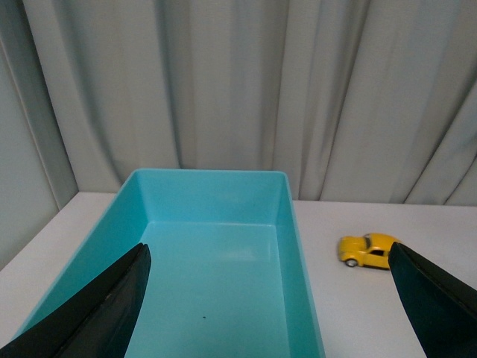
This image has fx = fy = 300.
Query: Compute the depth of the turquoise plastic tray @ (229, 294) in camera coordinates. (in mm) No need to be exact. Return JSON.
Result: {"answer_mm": 388}
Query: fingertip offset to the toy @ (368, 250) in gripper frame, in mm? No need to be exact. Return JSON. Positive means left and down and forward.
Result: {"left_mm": -179, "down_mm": 228, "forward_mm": 244}
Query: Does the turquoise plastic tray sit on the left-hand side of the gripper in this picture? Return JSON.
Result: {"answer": true}
